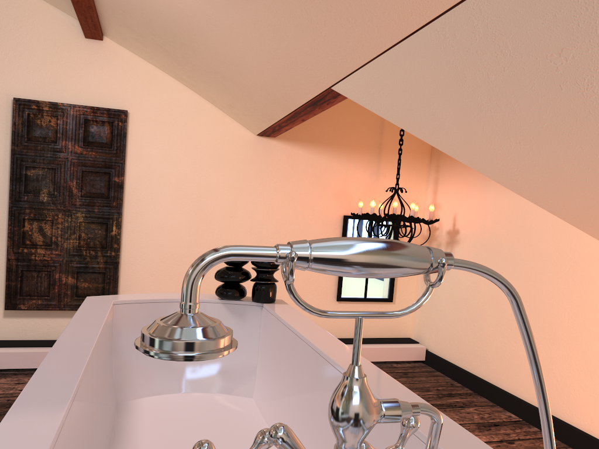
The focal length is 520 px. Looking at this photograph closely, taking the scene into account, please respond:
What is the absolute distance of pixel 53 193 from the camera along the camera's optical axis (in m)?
3.18

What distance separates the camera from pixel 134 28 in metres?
2.84

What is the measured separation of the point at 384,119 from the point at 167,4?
195 centimetres

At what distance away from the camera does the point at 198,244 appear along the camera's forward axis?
3.50 meters

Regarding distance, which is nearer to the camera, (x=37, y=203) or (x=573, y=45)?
(x=573, y=45)

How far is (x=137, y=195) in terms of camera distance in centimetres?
337

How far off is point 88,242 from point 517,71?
2.76 meters

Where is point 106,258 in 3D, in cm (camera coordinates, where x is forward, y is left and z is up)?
(330, 123, -8)

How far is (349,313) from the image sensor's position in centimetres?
40

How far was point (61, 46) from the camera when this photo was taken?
10.5 feet

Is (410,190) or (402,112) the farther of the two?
(410,190)

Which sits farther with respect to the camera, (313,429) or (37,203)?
(37,203)

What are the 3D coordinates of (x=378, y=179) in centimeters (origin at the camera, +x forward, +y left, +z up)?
(383, -58, 48)

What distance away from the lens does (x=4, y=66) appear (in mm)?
3120

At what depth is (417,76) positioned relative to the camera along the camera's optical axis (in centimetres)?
156

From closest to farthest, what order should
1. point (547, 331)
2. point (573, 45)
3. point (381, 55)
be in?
point (573, 45), point (381, 55), point (547, 331)

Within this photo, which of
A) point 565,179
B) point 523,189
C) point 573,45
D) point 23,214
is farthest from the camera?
point 23,214

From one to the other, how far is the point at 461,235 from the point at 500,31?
7.93ft

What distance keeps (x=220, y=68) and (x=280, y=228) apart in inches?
50.4

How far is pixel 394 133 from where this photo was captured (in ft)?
12.6

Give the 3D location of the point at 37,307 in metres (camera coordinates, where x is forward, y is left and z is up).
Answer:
(3.21, 1.62, -0.39)

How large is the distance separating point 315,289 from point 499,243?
1.31 meters

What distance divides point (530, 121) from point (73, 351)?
127cm
